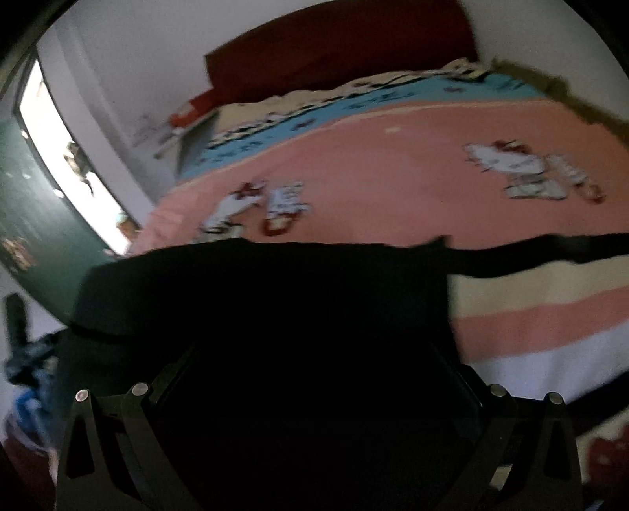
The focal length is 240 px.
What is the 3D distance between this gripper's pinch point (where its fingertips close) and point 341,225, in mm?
213

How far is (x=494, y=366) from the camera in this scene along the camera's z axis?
14.0 cm

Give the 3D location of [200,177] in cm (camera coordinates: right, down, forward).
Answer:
(-42.5, -32.1, 74.4)

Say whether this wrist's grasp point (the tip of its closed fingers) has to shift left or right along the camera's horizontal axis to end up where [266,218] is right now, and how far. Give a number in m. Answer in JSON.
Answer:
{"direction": "left", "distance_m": 0.090}

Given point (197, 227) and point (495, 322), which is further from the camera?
point (197, 227)

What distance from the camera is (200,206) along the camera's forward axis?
1.749ft

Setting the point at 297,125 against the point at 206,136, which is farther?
the point at 206,136

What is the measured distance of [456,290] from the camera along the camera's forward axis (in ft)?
0.641

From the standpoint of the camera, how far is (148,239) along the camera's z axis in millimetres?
542

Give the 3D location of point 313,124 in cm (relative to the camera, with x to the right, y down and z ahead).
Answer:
(-2.1, -46.2, 68.1)

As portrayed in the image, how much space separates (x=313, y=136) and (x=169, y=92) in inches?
49.40

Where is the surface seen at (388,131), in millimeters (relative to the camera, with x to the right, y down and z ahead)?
(153, -304, 466)

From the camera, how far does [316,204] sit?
36.7 cm

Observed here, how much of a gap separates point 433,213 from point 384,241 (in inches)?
3.03

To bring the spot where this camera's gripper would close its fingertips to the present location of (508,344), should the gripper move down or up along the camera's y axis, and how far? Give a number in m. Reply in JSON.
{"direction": "down", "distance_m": 0.025}

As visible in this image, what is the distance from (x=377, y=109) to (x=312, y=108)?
12.83 inches

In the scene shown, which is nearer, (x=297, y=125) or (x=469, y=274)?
(x=469, y=274)

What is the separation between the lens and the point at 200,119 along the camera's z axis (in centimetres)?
104.0

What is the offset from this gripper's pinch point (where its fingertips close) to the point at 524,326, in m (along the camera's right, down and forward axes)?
(0.173, 0.013, 0.018)

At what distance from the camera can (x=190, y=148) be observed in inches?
43.08

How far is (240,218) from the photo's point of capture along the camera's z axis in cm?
41.9

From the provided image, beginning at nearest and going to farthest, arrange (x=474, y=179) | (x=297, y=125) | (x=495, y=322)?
(x=495, y=322) < (x=474, y=179) < (x=297, y=125)

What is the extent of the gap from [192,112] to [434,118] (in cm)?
122.3

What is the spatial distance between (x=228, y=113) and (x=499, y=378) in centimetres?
147.3

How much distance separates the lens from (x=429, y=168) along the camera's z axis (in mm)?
336

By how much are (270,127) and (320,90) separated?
0.396m

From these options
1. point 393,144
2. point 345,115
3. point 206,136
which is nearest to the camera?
point 393,144
